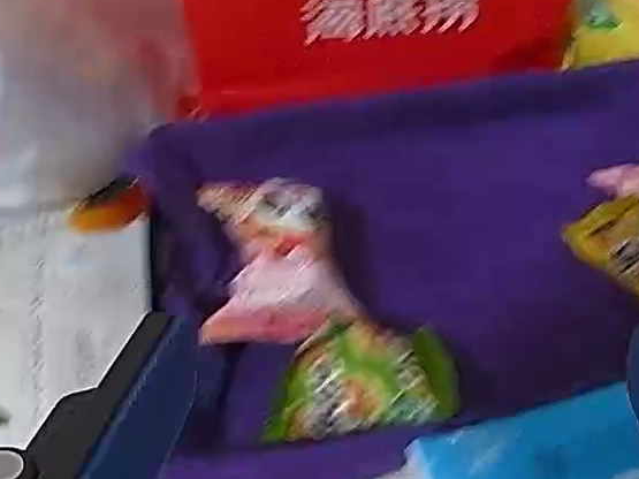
The pink packet near (286, 287) is the target; the vertical direction the purple towel near (458, 189) needs to travel in the image is down.
direction to move the purple towel near (458, 189) to reach the pink packet near (286, 287), left or right: left
Since the green snack packet near (356, 375) won't move, the purple towel near (458, 189) must go to the left in the image to meet it.
the green snack packet near (356, 375) is the destination; in depth from the camera, the purple towel near (458, 189) goes closer
